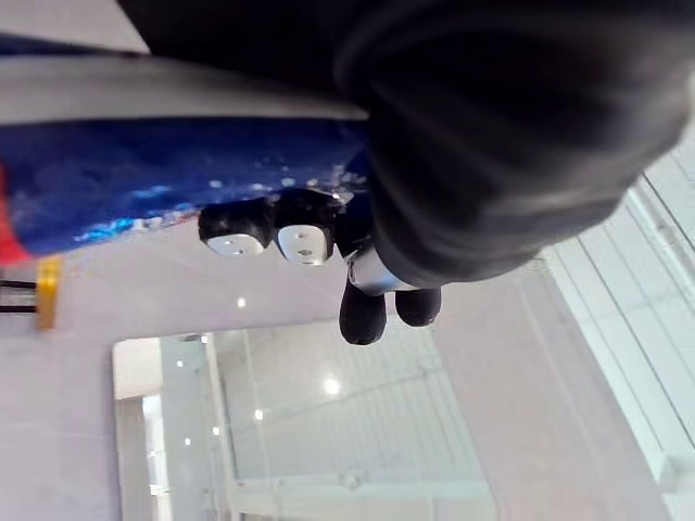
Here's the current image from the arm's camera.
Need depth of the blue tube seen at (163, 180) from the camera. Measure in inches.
2.3 inches.
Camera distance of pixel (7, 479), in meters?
0.262 meters.
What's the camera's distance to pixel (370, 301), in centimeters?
12.8 centimeters.
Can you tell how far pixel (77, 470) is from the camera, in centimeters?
29.4 centimeters.
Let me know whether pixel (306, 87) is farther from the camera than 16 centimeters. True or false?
False.
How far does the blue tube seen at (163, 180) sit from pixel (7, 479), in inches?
14.7 inches.
